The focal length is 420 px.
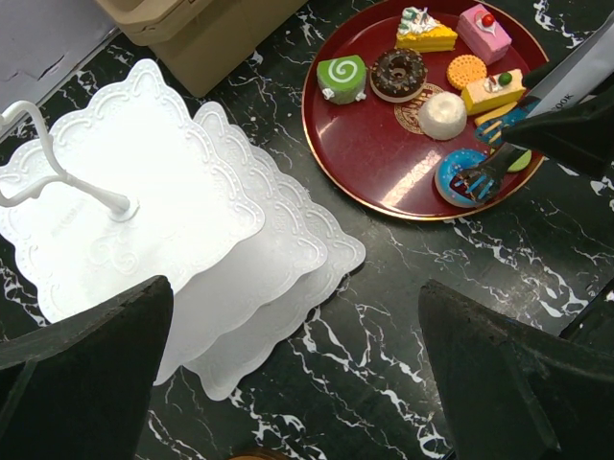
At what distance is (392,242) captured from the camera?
49.8 cm

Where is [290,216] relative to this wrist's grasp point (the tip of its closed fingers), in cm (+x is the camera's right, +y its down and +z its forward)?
(-1.0, -3.1, 21.9)

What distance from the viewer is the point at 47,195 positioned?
0.875 feet

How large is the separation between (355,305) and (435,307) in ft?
1.193

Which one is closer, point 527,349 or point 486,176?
point 527,349

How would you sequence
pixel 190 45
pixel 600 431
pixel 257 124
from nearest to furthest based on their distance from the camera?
pixel 600 431 → pixel 190 45 → pixel 257 124

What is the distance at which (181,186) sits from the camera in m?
0.265

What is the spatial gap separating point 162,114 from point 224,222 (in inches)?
3.41

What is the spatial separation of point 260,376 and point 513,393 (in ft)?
1.419

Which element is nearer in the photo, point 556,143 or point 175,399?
point 556,143

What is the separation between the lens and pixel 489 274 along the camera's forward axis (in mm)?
477

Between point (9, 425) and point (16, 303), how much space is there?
1.914 feet

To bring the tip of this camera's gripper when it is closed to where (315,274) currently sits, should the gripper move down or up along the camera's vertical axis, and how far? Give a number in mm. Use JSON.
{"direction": "down", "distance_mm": 33}

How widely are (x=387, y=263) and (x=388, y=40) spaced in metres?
0.295

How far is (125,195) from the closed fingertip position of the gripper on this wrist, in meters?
0.172

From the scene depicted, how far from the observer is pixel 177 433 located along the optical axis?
1.568ft

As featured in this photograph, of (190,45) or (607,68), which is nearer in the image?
(607,68)

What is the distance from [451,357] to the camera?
0.382 feet

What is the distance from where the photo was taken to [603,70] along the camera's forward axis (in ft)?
0.965

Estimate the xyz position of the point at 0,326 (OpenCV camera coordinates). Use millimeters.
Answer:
(-403, 127, 532)

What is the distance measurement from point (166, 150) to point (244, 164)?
0.120 m

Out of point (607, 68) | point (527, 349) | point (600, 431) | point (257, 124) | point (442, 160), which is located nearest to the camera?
point (600, 431)

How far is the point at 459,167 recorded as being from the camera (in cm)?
47.2

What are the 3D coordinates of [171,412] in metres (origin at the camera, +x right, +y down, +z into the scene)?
(-0.161, 0.216, 0.484)

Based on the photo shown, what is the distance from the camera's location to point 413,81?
0.502 m

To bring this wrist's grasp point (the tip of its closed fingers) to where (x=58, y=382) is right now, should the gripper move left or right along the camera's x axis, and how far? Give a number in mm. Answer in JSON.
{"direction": "left", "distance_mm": 43}

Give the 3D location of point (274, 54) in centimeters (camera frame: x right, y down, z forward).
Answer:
(-4.4, -24.2, 57.2)
